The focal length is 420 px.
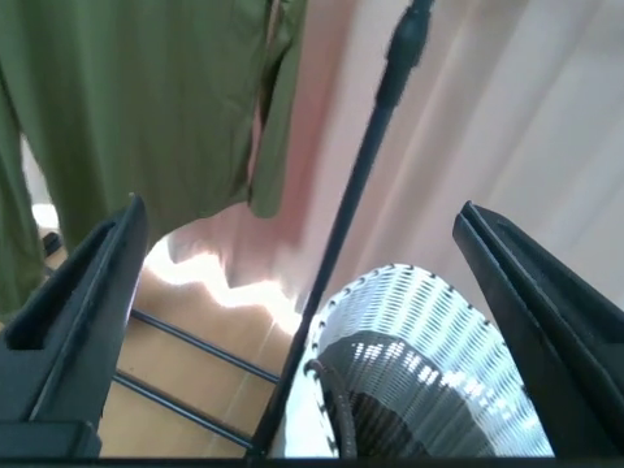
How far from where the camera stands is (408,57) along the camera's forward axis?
402 millimetres

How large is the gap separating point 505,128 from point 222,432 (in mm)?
770

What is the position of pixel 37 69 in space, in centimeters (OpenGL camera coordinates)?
(-33.4, 20.1, -48.0)

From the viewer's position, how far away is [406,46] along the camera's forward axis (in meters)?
0.396

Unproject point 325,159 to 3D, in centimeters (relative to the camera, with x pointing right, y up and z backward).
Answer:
(2.7, 15.8, -89.9)

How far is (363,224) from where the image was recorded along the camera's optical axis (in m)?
0.973

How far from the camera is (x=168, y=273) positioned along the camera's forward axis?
3.432 feet

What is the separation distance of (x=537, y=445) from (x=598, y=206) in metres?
0.477

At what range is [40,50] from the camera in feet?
1.532

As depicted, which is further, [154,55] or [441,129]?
[441,129]

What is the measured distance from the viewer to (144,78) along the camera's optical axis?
0.560m

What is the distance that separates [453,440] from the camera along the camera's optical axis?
2.305 feet

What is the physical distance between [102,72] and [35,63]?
76mm

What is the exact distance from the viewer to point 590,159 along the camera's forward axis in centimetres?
77.0

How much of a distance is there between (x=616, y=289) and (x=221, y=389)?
2.607ft

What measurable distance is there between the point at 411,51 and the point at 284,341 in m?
0.747

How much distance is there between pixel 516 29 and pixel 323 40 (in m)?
0.303

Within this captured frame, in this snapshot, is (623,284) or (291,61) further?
(623,284)

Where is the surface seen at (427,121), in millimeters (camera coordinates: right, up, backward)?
(208, 206, -793)

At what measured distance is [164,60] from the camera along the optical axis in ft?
1.849

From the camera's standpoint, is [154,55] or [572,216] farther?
[572,216]
